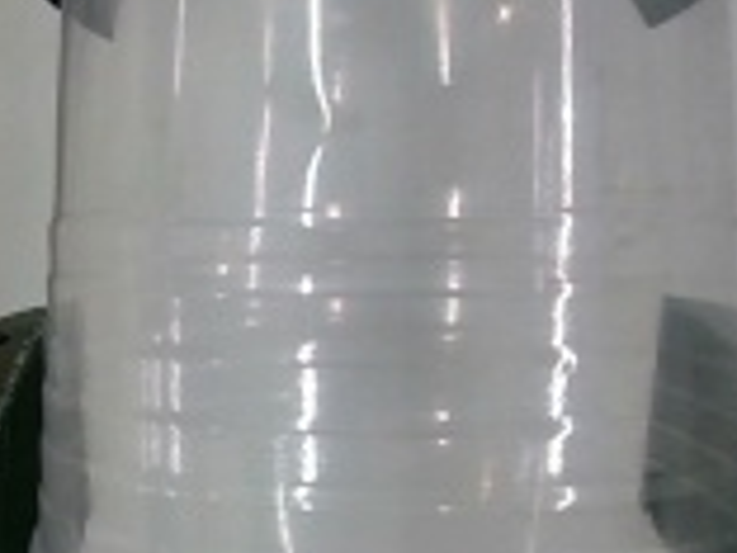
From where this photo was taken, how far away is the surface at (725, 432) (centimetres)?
That's 8.5 centimetres.
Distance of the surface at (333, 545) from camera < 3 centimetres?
No.
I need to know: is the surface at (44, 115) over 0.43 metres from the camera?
No.
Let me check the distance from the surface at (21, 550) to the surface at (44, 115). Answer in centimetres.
That's roughly 15.6 centimetres.
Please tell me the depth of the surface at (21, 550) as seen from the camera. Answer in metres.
About 0.085 metres.
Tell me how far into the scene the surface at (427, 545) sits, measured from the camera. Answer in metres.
Depth: 0.080 metres.
